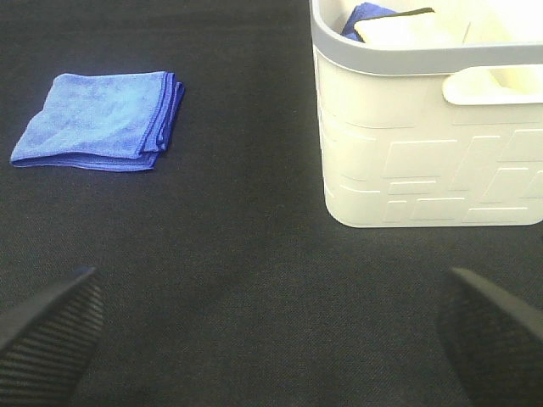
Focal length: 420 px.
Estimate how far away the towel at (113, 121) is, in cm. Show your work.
Actual size ≈ 17.4 cm
Endpoints: (30, 121), (172, 121)
Apparent size = 172 - 30 = 142 px
Depth = focal length * actual size / apparent size = 420 * 17.4 / 142 = 51.5 cm
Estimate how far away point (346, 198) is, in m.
0.39
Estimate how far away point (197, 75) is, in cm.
61.0
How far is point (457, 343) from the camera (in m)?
0.10
